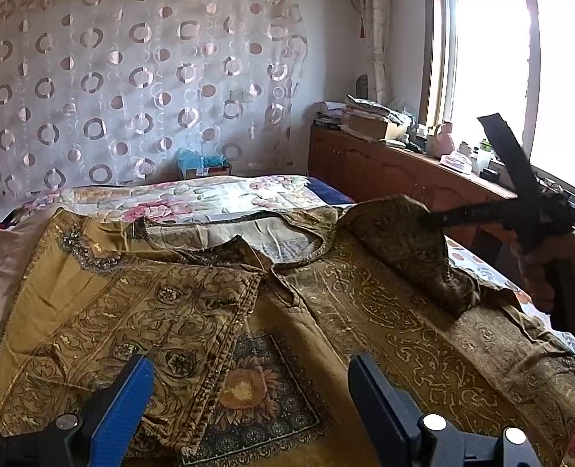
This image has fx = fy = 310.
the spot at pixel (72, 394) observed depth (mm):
137
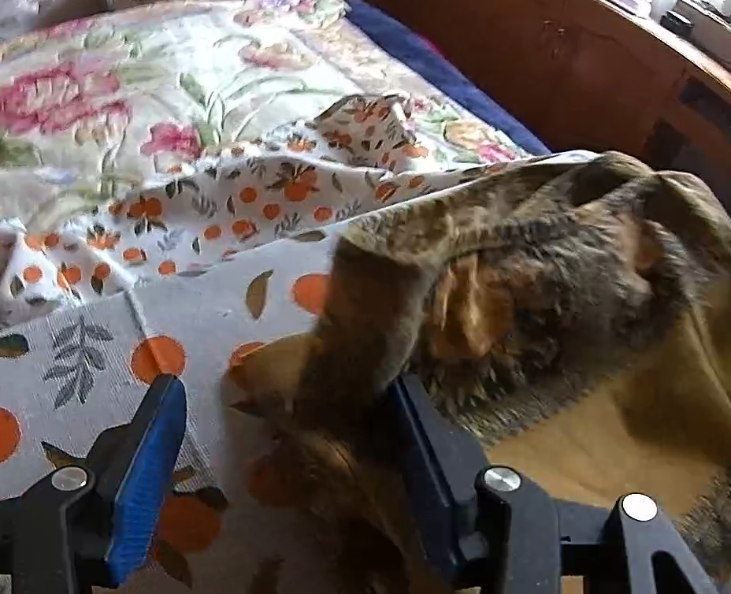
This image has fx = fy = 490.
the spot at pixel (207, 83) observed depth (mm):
753
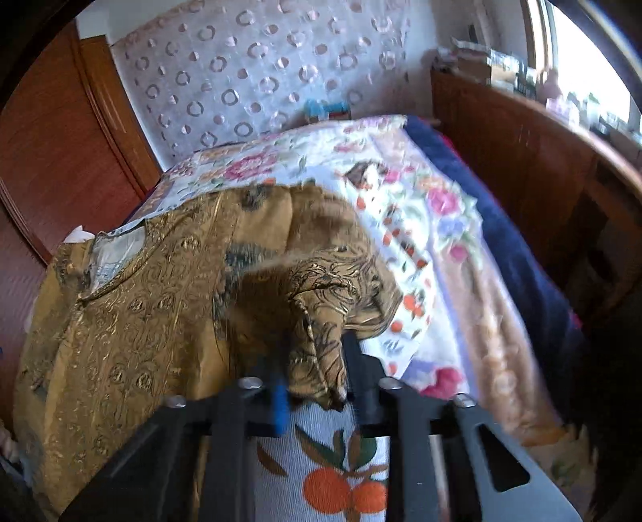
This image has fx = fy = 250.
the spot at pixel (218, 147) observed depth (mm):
1244
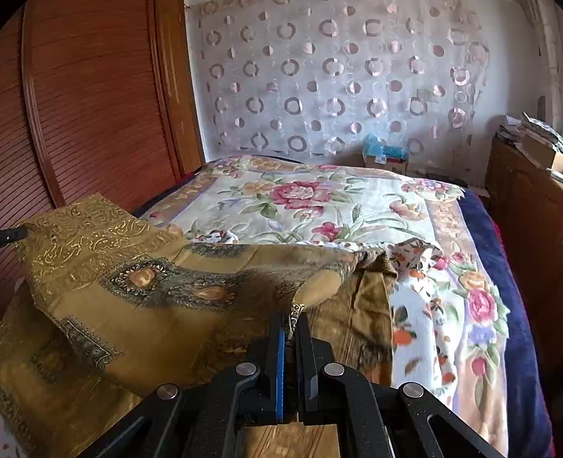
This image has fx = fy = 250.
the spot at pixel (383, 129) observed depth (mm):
1707
